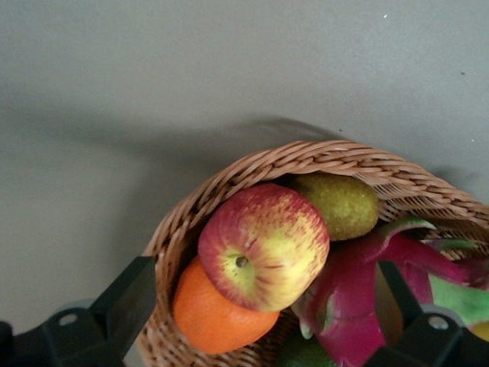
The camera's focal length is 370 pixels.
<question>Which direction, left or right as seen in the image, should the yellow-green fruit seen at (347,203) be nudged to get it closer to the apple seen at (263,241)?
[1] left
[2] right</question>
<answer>[1] left</answer>
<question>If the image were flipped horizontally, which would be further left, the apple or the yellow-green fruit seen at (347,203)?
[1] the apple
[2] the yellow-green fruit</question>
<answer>[2] the yellow-green fruit</answer>
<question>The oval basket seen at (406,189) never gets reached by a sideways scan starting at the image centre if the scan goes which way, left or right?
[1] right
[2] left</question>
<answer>[2] left</answer>
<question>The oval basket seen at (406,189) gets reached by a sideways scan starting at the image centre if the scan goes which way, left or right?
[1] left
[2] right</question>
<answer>[2] right</answer>
